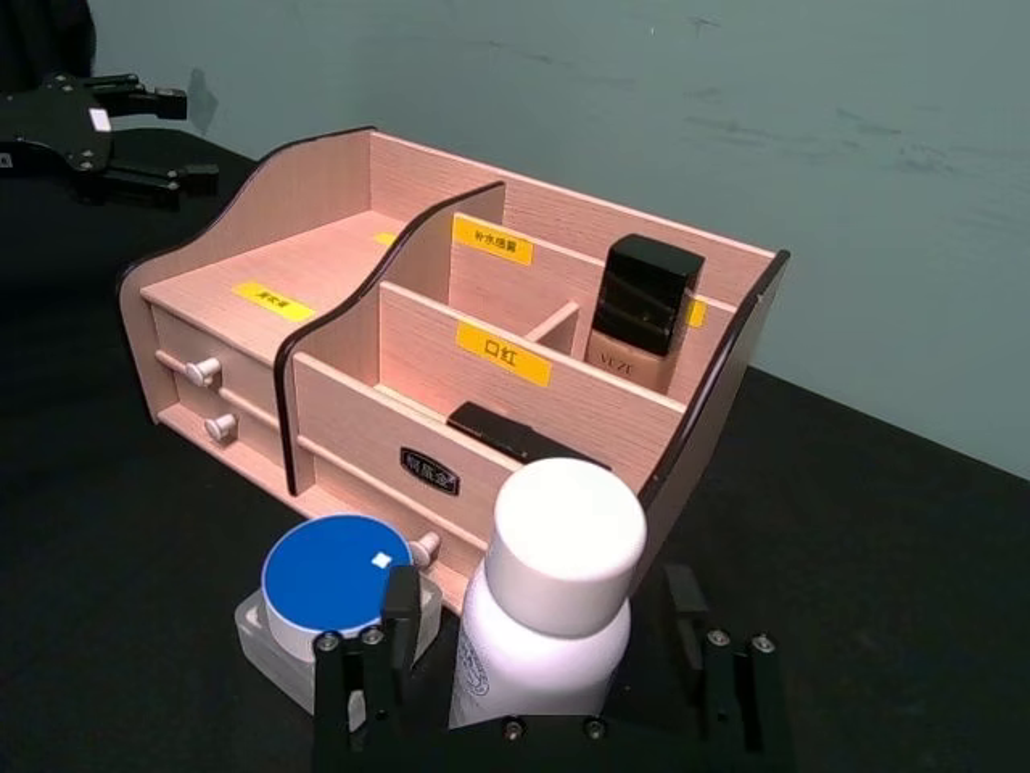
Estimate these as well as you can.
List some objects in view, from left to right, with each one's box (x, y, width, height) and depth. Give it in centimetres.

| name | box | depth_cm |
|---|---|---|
| wooden desktop organizer | [119, 129, 668, 483] | 28.8 |
| clear plastic box | [235, 577, 208, 154] | 22.7 |
| blue-lidded white jar | [261, 514, 151, 148] | 22.9 |

